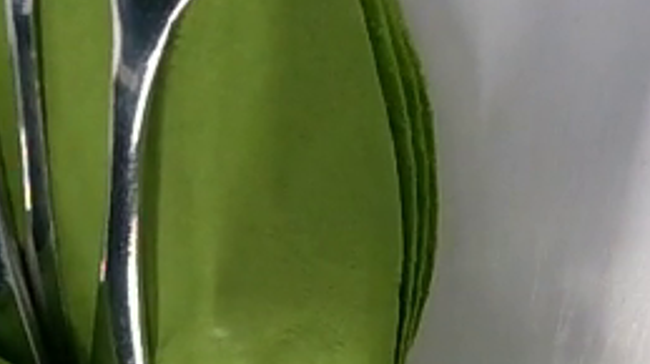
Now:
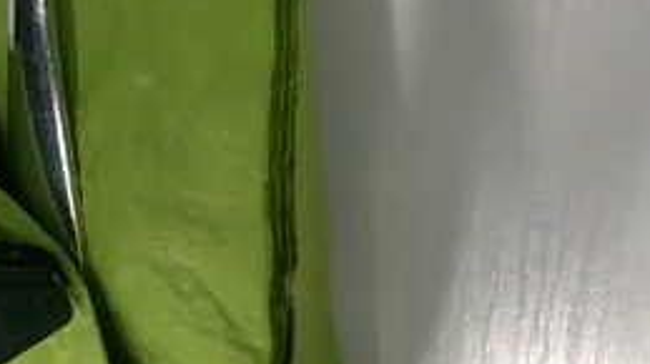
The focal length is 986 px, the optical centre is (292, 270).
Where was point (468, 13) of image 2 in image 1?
[527, 318]
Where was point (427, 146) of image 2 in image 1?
out of view
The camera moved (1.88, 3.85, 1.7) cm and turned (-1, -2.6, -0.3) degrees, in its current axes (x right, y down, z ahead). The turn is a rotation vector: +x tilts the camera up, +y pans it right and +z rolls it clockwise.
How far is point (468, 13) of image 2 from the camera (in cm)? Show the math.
Same point in image 1: (527, 318)
Lens distortion: small
Corrected for the turn = (527, 318) rotated by (1, 2.6, 0.3) degrees = (574, 303)
Disparity in y = 303 - 13 = 290 px
Pixels from centre = 303 - 270 = 33 px
Depth = (focal length * move down - pixels from centre * move ahead) / disparity = (986 * 3.85 - 33 * 1.7) / 290 = (3796.1 - 56.1) / 290 = 3740 / 290 = 12.9 cm
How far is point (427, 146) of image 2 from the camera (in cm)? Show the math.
Same point in image 1: out of view, so can't triangulate
Estimated depth ~ 14.2 cm
